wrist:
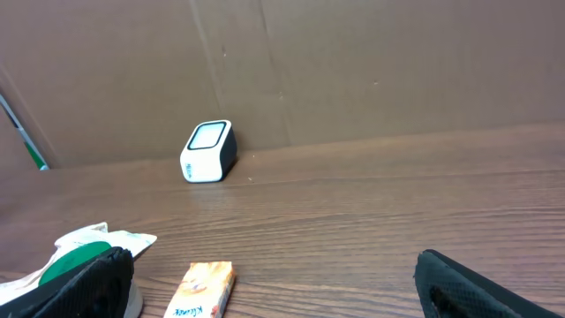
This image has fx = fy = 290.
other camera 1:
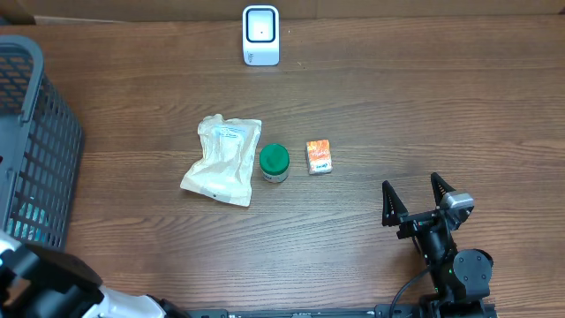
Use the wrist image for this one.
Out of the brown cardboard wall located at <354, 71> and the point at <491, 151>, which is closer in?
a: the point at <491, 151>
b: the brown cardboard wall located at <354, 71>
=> a: the point at <491, 151>
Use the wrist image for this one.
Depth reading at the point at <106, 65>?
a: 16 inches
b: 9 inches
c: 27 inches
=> c: 27 inches
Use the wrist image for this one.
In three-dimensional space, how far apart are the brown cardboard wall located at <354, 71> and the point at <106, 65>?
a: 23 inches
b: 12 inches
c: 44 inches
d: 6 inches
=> a: 23 inches
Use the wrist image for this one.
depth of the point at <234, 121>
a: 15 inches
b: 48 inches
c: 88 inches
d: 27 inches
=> d: 27 inches
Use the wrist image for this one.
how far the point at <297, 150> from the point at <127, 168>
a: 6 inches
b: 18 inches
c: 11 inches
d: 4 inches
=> b: 18 inches
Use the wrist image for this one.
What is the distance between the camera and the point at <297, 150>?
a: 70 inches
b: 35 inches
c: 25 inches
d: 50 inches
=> c: 25 inches
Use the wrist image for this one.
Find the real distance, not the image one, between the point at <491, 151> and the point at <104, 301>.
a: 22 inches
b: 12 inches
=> a: 22 inches
